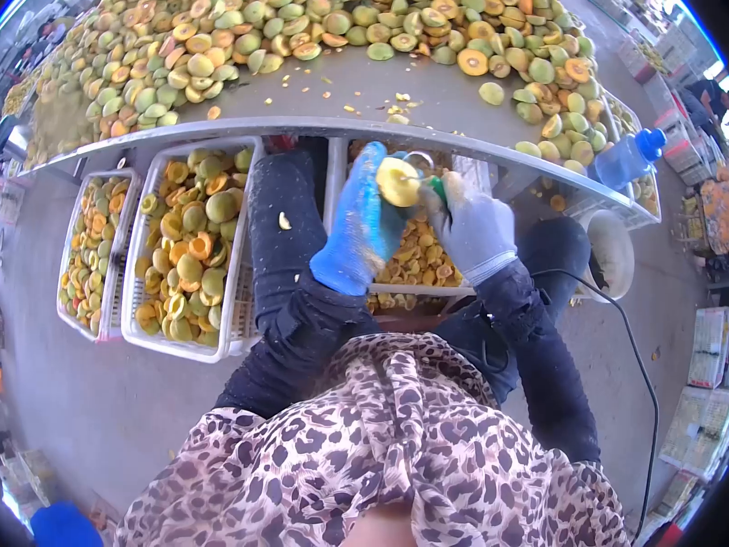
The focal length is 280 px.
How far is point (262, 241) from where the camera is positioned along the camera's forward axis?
41.2 centimetres

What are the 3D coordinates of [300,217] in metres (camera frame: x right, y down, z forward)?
(-0.100, -0.088, 0.424)

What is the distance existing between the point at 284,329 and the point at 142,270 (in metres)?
0.560

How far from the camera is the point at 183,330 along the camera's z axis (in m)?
0.534

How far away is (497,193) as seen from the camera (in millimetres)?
595

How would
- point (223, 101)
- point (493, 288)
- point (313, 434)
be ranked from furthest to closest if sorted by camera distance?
point (223, 101)
point (493, 288)
point (313, 434)

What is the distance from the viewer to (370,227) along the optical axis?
0.256 metres

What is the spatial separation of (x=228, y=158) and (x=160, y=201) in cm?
22.7

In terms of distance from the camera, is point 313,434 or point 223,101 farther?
point 223,101

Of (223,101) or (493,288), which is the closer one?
(493,288)

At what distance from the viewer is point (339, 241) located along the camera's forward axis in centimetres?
25.2

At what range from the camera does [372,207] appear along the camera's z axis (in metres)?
0.255

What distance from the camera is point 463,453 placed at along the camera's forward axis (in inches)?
6.14

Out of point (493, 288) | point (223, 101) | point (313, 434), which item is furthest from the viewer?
point (223, 101)

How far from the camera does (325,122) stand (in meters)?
0.383

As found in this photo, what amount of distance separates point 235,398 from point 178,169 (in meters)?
0.619

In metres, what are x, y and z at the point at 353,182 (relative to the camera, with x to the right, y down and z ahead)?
(-0.009, -0.085, 0.252)

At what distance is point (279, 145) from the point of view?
2.486 feet

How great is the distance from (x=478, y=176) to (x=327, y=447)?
58.6 centimetres

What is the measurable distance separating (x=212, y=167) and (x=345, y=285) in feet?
1.683

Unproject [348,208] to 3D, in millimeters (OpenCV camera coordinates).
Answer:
(-14, -59, 249)

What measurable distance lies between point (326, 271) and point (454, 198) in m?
0.143
